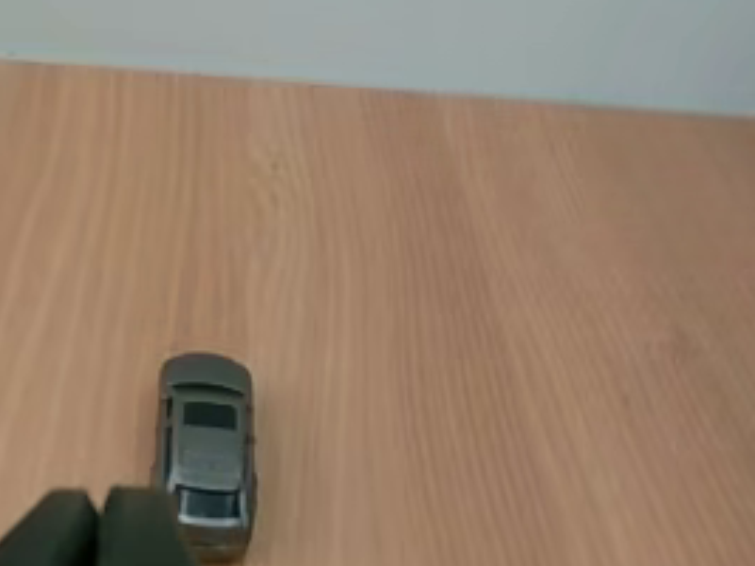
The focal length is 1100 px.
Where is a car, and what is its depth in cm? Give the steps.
Location: (207, 391)
Edges: (156, 457), (253, 457)
Apparent size = 253 - 156 = 97 px
True size ~ 2.4 cm
Distance from the camera = focal length * true size / apparent size = 1100 * 2.4 / 97 = 27.2 cm
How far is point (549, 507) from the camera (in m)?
0.299
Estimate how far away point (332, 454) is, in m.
0.309
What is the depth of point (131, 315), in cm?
35.1
